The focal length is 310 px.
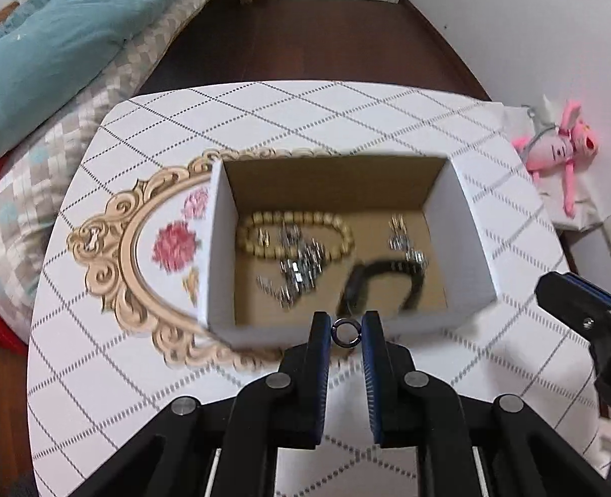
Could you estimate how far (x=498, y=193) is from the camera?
283 millimetres

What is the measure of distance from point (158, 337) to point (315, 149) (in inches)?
8.92

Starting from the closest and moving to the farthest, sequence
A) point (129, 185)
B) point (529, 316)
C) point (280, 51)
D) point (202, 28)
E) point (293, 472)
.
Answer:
1. point (293, 472)
2. point (529, 316)
3. point (129, 185)
4. point (280, 51)
5. point (202, 28)

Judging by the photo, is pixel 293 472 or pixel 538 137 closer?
pixel 293 472

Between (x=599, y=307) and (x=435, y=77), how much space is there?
138.5 centimetres

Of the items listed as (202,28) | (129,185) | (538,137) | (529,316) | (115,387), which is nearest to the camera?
(115,387)

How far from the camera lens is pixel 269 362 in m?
0.210

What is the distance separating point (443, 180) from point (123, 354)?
291mm

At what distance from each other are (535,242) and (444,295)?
134 mm

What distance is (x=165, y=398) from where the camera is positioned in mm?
195

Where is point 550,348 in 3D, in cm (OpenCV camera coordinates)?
(22.0, 9.5, 20.5)

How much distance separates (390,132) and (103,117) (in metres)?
0.415

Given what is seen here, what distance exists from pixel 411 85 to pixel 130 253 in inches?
48.11

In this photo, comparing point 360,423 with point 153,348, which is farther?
point 153,348

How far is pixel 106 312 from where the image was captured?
22.2cm

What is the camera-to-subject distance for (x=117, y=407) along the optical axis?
0.614 ft

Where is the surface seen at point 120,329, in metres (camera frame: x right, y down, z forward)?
(-0.155, 0.066, 0.216)

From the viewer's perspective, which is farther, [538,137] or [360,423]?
[538,137]

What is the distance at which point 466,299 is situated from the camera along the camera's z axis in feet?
0.652

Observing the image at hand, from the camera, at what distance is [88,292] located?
0.228 m

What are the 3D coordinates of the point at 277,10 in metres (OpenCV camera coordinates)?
(-0.215, -1.404, 1.442)

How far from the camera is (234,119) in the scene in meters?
0.324

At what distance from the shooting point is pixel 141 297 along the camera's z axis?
23.0 cm
